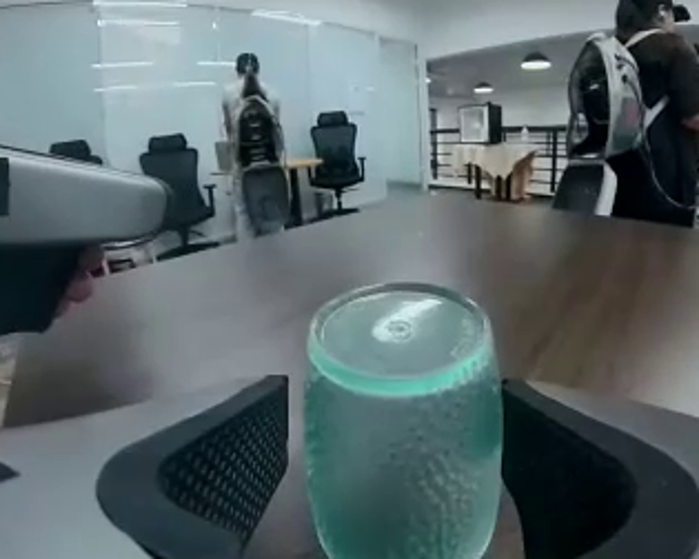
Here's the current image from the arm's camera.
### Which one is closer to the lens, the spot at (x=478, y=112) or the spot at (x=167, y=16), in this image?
the spot at (x=167, y=16)

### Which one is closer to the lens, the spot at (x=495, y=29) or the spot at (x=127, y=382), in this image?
the spot at (x=127, y=382)

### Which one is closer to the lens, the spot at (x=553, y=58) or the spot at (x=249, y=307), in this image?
the spot at (x=249, y=307)

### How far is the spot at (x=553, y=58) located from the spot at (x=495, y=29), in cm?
167 cm

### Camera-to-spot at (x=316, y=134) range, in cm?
330 cm

